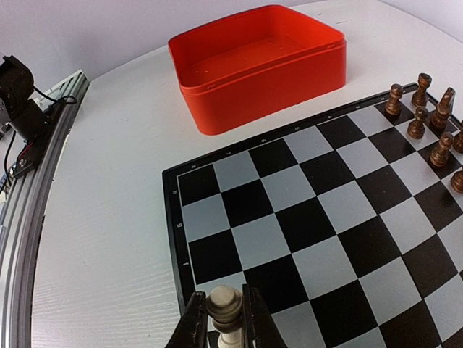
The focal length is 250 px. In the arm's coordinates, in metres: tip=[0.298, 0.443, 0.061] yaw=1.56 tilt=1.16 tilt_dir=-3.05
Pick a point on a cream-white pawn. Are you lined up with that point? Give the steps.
Cream-white pawn: pixel (224, 306)
Going straight down, the gripper lands at: (224, 301)
Gap right in the image ≈ 0.002 m
Gap up in the image ≈ -0.004 m
Image right, in the arm's axes = (cos(yaw), sin(yaw)) = (cos(1.56), sin(1.56)) = (0.011, 1.000)
Image up, in the arm's axes = (-sin(yaw), cos(yaw)) = (-1.000, 0.011)
Move = gap right · image right + gap up · image up = 0.002 · (0.011, 1.000) + (-0.004) · (-1.000, 0.011) = (0.004, 0.002) m
Goal = tip + move = (0.298, 0.443) + (0.004, 0.002) = (0.302, 0.445) m
Distance to move = √(0.004² + 0.002²) = 0.004 m
Lined up (within 0.02 m)? 0.004 < 0.02, so yes
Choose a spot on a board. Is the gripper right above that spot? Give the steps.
Board: pixel (318, 211)
Going straight down, the gripper lands at: (224, 301)
Gap right in the image ≈ 0.053 m
Gap up in the image ≈ 0.060 m
Image right, in the arm's axes = (cos(yaw), sin(yaw)) = (cos(1.56), sin(1.56)) = (0.011, 1.000)
Image up, in the arm's axes = (-sin(yaw), cos(yaw)) = (-1.000, 0.011)
Move = gap right · image right + gap up · image up = 0.053 · (0.011, 1.000) + 0.060 · (-1.000, 0.011) = (-0.059, 0.054) m
Goal = tip + move = (0.298, 0.443) + (-0.059, 0.054) = (0.239, 0.497) m
Distance to move = √((-0.059)² + 0.054²) = 0.080 m
Lined up (within 0.02 m)? 0.080 ≥ 0.02, so no
